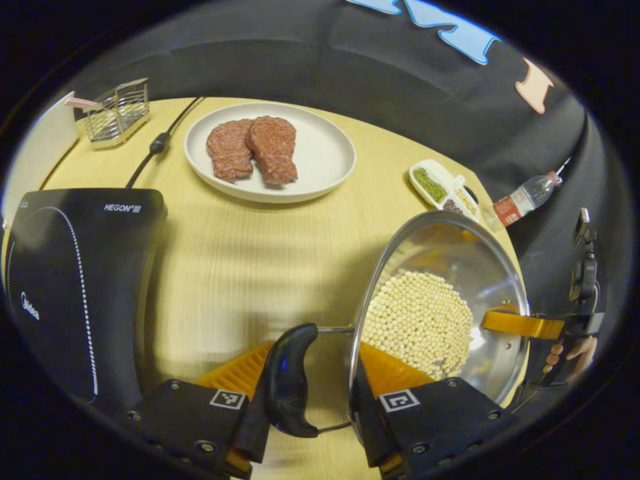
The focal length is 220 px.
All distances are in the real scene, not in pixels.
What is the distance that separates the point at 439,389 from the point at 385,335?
0.387ft

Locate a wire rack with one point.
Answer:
(116, 113)

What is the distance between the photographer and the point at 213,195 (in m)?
0.195

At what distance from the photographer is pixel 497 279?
0.670 feet

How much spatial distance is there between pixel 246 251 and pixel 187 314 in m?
0.080

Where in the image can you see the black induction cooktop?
(76, 280)

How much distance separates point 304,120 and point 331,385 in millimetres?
384

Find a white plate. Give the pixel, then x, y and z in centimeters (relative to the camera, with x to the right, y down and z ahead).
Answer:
(323, 167), at (0.4, -10.6, 25.8)

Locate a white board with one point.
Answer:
(33, 160)

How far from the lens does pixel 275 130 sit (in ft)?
0.792

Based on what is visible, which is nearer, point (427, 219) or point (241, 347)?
point (241, 347)

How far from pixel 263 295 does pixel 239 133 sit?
9.00 inches

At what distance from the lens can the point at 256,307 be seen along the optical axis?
15.8 centimetres

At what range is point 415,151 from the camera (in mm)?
406

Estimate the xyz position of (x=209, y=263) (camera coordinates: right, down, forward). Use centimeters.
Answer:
(-9.4, 2.2, 16.2)

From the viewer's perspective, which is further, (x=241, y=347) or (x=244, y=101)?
(x=244, y=101)

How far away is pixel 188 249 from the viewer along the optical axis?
16.1cm

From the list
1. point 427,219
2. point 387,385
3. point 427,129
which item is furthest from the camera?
point 427,129

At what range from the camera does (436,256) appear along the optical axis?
0.707ft

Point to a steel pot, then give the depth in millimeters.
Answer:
[456,260], 218 millimeters

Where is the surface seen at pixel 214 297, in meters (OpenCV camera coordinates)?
(-0.084, 0.052, 0.150)

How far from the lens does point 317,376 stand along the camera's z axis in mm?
142

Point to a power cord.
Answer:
(156, 143)
